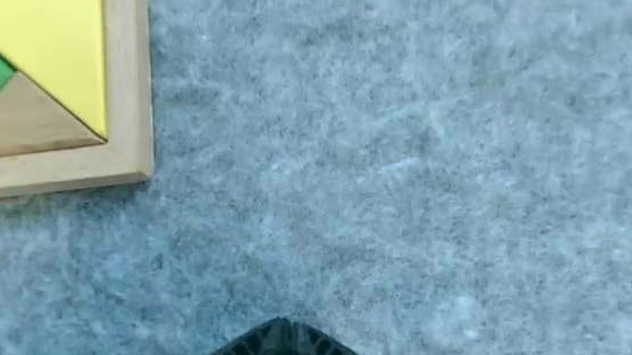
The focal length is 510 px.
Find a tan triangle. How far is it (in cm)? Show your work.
Pixel: (13, 127)
Edge pixels: (14, 74), (24, 154)
Size in pixels = sqrt((24 - 14)^2 + (154 - 74)^2) = 81 px
Real size ≈ 2.4 cm
Distance = focal length * real size / size in pixels = 510 * 2.4 / 81 = 15.1 cm
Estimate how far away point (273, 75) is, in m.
0.149
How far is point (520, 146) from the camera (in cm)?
13.9
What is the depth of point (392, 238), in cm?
13.9
